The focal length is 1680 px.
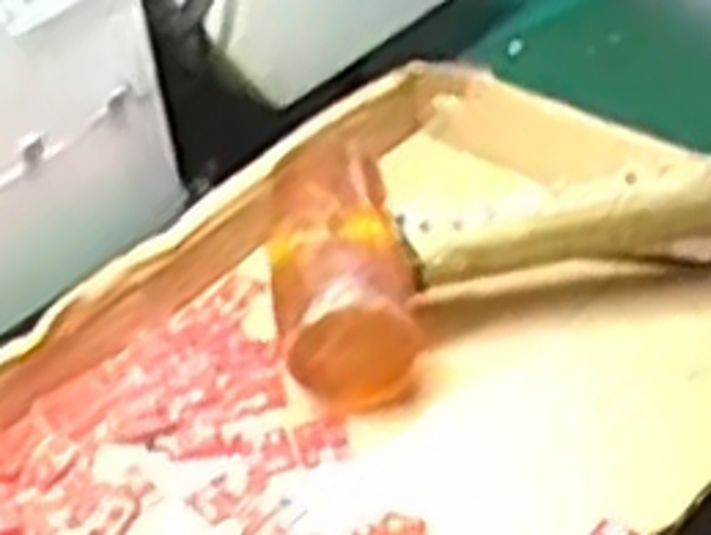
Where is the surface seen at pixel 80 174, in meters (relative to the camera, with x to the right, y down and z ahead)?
(-0.103, -0.034, 0.641)

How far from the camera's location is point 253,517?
22.09 inches

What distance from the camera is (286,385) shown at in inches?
23.74

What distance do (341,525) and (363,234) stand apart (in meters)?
0.107

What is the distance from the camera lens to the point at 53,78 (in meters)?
0.623

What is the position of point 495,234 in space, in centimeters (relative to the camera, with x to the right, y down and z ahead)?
(5.0, -1.2, 59.8)

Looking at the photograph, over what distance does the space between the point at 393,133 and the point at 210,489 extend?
0.206 m

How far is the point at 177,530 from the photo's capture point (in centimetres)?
56.0

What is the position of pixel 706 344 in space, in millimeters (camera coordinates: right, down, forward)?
(127, 27, 599)

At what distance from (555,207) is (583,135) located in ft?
0.252

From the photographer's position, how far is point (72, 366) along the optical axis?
638mm

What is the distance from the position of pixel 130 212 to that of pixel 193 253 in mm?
33

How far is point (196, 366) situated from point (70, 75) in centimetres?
11.5

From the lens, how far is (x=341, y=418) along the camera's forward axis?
23.23 inches

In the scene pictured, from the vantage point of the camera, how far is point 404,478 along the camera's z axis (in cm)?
56.3

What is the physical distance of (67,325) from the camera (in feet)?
1.987

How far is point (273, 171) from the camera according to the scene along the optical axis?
2.101ft

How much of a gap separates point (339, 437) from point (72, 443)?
9.4 cm
